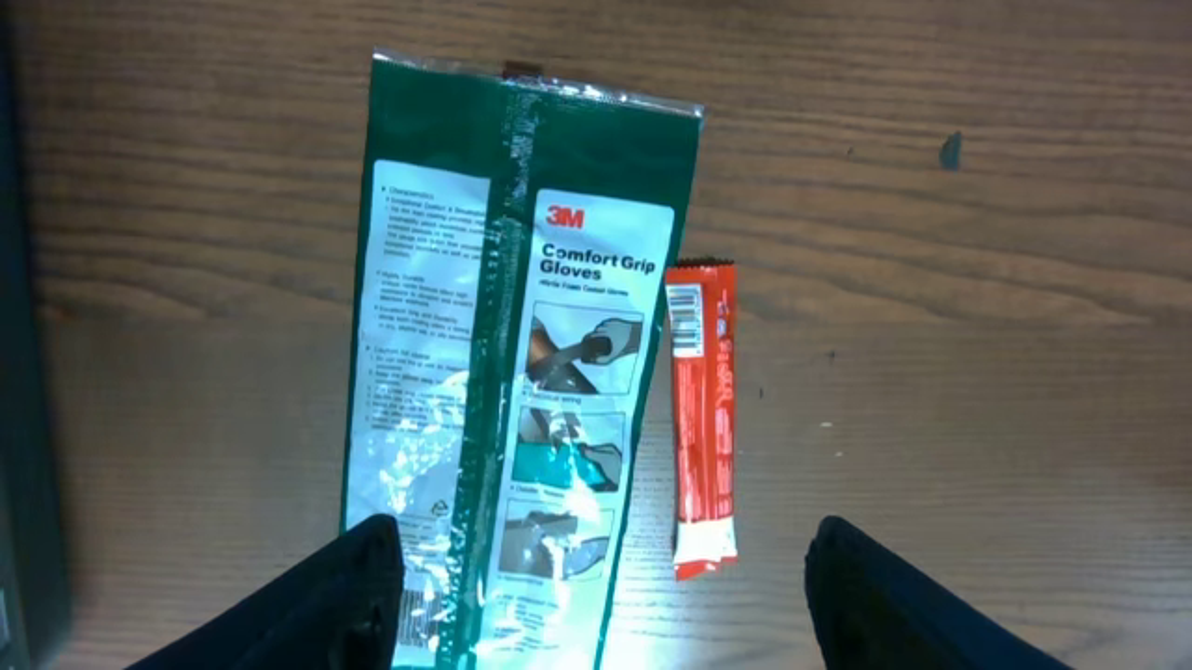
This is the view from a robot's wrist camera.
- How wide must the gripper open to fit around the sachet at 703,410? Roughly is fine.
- 3cm
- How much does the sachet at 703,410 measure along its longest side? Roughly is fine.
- 16cm
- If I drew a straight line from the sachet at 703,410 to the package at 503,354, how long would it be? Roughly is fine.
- 10cm
